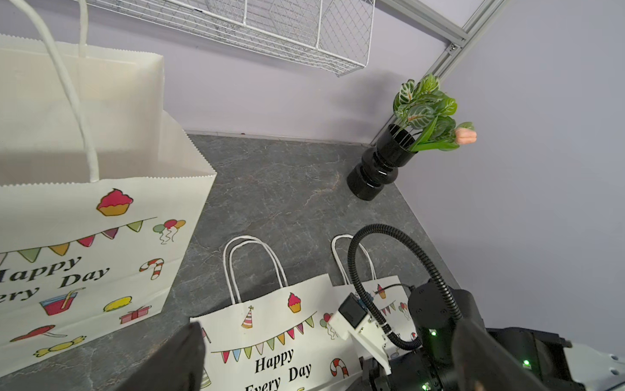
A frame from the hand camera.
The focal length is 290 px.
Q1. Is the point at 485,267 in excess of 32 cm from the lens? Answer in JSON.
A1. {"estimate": true}

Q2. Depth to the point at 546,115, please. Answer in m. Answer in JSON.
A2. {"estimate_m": 0.620}

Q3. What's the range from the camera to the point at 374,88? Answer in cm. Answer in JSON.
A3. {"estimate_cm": 76.7}

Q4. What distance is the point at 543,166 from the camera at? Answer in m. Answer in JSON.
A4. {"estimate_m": 0.628}

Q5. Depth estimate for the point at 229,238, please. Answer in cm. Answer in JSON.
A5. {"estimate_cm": 51.1}

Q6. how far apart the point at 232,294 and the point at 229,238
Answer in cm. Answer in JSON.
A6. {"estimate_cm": 9.2}

